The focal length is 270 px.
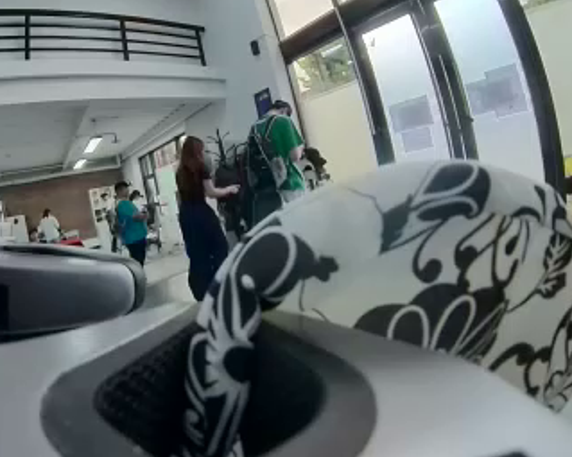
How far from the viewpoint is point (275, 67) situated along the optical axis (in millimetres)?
2920

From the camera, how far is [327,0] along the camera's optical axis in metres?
2.493

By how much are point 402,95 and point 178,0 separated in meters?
3.592

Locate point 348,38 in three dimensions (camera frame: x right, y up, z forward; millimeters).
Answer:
(777, 1956, 2482)

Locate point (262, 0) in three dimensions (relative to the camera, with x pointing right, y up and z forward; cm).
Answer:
(-14.2, 294.0, 276.2)

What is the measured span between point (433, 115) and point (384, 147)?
22.72 inches

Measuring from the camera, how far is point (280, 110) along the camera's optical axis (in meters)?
2.025

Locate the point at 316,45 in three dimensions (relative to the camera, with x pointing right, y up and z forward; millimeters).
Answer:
(460, 2087, 2752)

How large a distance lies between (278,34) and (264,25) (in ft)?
0.803

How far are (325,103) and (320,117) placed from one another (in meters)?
0.186

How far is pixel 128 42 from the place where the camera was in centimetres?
251.4

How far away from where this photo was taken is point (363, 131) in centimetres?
287.2

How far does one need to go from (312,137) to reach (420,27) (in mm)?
1706

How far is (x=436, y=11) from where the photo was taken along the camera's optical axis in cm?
194.7

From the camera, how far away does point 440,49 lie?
82.09 inches

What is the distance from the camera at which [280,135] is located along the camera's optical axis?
192.1cm

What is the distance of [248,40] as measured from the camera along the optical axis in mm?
2960
